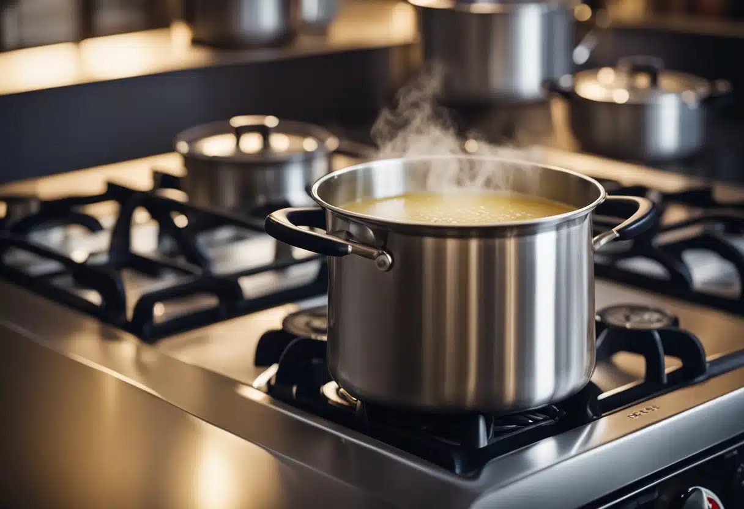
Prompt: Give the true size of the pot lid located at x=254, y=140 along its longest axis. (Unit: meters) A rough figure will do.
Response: 0.2

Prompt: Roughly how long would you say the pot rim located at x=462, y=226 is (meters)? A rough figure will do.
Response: 0.2

